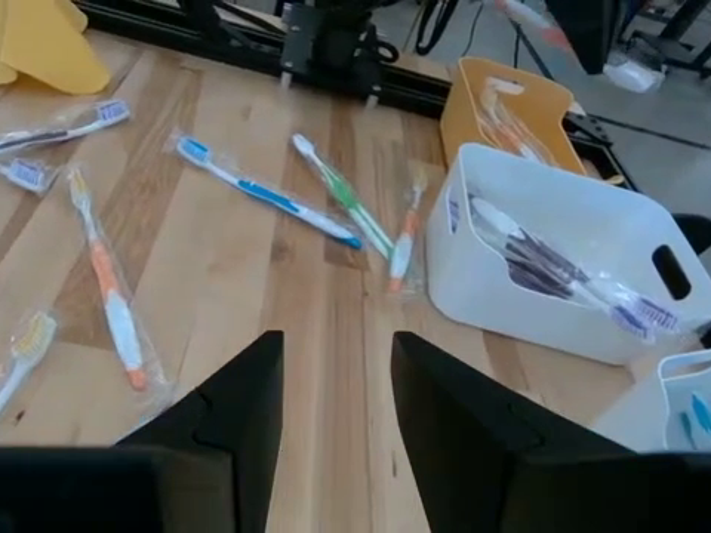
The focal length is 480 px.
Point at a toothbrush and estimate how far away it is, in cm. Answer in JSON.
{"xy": [193, 150], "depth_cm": 43.2}
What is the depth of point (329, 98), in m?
0.574
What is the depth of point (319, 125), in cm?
52.8
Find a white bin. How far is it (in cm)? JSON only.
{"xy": [600, 222], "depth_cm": 43.6}
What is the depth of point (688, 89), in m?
3.858
